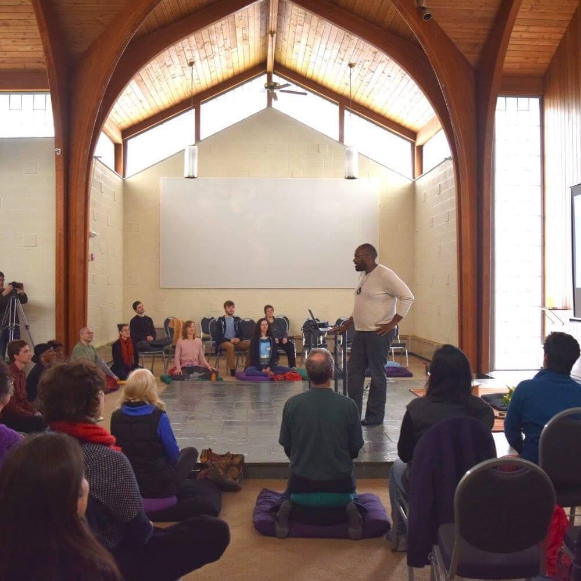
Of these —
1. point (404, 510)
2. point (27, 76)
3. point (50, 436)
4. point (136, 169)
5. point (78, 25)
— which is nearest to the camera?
point (50, 436)

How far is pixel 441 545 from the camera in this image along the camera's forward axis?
2.09m

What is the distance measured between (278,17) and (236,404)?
6.18 meters

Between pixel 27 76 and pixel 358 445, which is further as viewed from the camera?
pixel 27 76

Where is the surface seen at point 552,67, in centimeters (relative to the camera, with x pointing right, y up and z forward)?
(343, 292, 817)

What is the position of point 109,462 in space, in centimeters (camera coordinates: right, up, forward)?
(-54, -51, 185)

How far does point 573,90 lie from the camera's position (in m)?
7.54

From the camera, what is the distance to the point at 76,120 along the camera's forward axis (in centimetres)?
776

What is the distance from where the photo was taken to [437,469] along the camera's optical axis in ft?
7.28

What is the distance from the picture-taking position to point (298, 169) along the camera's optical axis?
11125 millimetres

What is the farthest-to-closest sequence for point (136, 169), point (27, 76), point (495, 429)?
1. point (136, 169)
2. point (27, 76)
3. point (495, 429)

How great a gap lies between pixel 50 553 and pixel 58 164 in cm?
747

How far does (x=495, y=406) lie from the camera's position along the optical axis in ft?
19.0

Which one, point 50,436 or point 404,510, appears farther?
point 404,510

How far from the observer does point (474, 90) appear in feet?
25.5

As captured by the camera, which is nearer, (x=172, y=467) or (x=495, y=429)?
(x=172, y=467)

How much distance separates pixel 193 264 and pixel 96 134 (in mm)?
3412

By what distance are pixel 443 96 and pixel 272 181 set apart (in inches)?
154

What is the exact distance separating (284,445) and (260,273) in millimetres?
8073

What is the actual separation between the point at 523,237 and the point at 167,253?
19.4 ft

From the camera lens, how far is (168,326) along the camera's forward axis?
10.6 meters

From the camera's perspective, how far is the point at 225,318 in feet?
31.8

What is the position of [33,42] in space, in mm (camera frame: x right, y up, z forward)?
(-3245, 3135, 7895)
